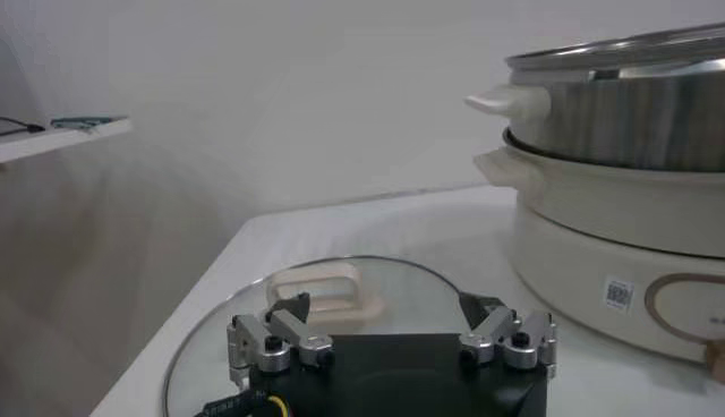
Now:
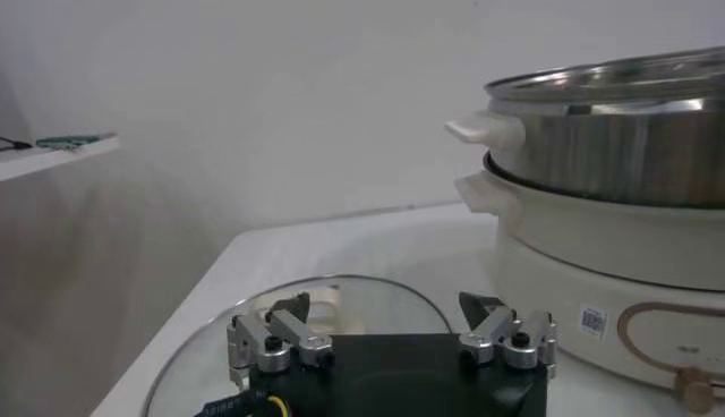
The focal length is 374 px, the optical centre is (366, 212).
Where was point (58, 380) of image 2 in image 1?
[75, 362]
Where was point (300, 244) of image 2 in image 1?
[313, 226]
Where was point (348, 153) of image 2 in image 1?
[360, 135]
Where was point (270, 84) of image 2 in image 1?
[281, 65]
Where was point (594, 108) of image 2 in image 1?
[622, 72]
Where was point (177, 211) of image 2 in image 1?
[189, 195]
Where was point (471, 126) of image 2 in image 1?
[493, 97]
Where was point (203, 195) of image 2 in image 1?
[215, 179]
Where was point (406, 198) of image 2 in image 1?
[418, 181]
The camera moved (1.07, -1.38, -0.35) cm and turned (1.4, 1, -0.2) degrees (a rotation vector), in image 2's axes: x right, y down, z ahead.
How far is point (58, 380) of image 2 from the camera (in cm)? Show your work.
In image 1: (75, 362)
Lens distortion: small
With the camera's turn undone = (75, 362) rotated by (-1.4, -1, 0.2) degrees = (61, 374)
Parallax in y = 374 − 380 = -6 px, too small to triangulate
Estimated depth ≈ 82.2 cm
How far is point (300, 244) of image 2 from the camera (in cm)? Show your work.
In image 1: (313, 226)
Lens distortion: small
With the camera's turn undone = (313, 226) rotated by (-1.4, -1, 0.2) degrees = (306, 235)
Parallax in y = 235 − 244 = -9 px, too small to triangulate
Estimated depth ≈ 60.6 cm
